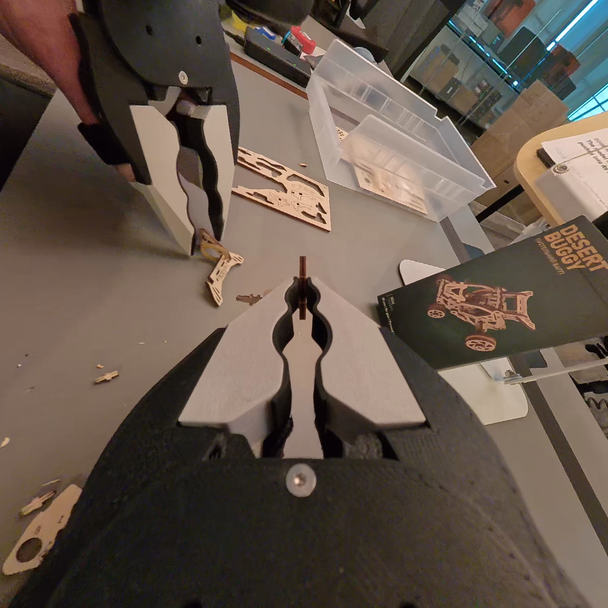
**I want to know how far point 37,186 is from the camera.**
About 19.0 cm

**Hey, which is nearer the camera, the thin wooden strip at 302,268 or point 397,152?**
The thin wooden strip at 302,268

**Between the thin wooden strip at 302,268 and point 65,338, how far is it?**
About 15.2 cm

**Depth to point 226,142, please.**
About 19.5 cm

